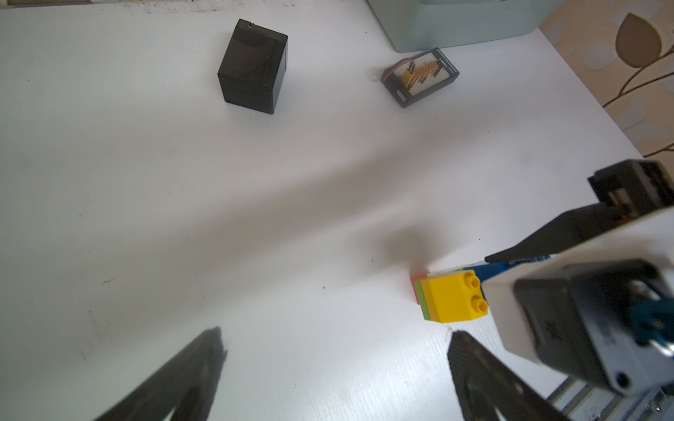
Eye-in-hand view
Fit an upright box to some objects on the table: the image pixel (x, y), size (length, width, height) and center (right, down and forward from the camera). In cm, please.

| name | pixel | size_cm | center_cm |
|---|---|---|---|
| black box | [251, 73] | [9.9, 7.6, 4.7] | [-11.0, -17.9, 32.7] |

